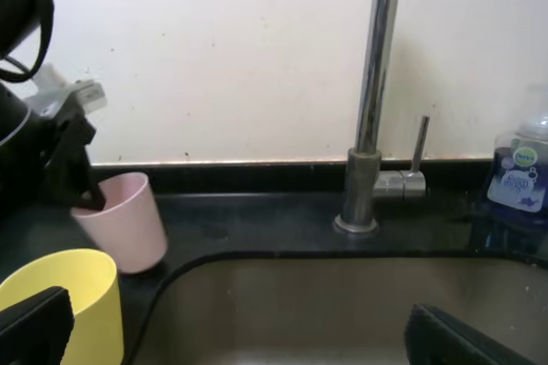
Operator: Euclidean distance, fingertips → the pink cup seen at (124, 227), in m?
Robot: About 0.229 metres.
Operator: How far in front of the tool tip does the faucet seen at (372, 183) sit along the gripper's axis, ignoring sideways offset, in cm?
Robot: 27.1 centimetres ahead.
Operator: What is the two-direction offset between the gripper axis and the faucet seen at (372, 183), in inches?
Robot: Aligning the claw with the faucet seen at (372, 183) in gripper coordinates takes 5.6 inches right and 3.7 inches down.
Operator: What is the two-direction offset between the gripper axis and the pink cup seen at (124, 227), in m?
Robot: The gripper should go 0.104 metres left and 0.095 metres down.
